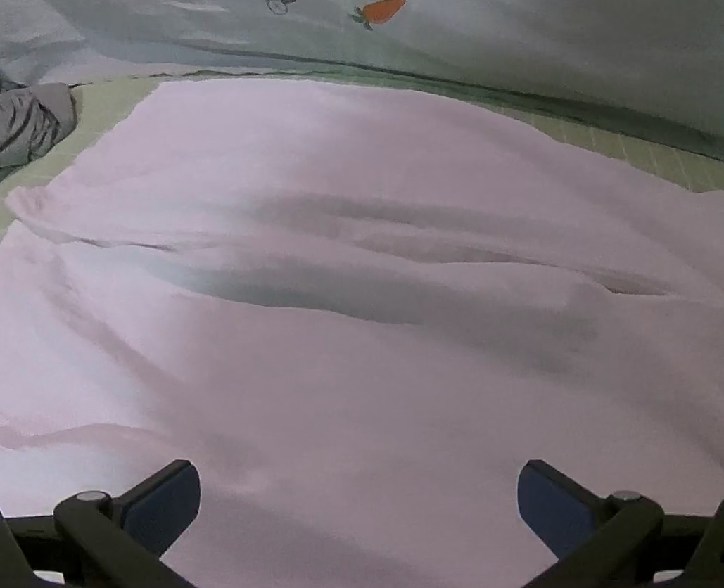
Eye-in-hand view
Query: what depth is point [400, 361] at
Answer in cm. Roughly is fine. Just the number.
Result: 33
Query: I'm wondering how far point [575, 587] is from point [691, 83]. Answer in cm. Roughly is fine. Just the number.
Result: 61
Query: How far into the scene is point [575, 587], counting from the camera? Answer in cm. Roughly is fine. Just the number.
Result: 6
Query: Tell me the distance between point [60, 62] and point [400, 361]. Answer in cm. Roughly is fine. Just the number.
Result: 77
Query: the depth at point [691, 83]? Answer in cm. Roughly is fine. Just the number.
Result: 48
